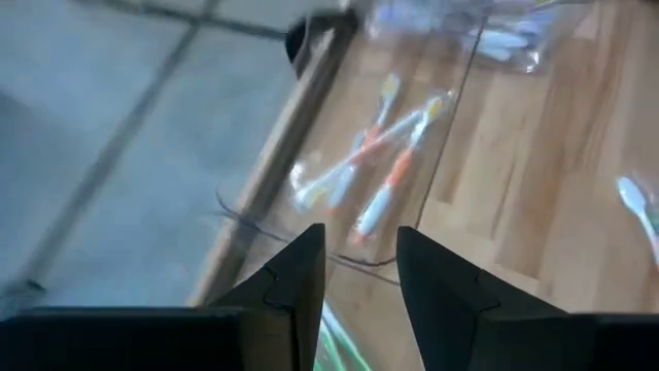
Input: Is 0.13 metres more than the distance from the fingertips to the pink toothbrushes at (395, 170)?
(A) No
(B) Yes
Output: A
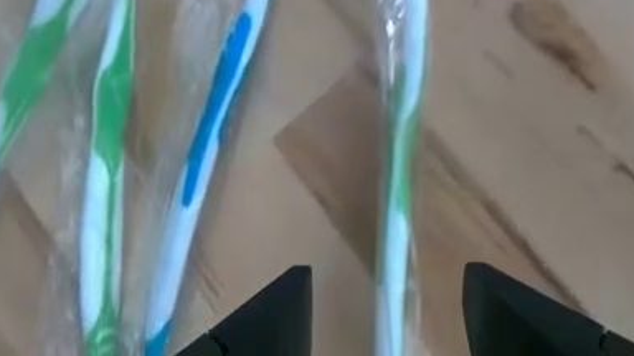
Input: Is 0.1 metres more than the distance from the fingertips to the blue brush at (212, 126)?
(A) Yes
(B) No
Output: A
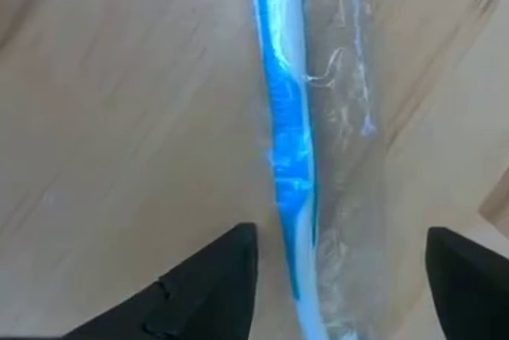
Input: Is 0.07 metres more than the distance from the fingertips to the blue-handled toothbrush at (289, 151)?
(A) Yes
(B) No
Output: A
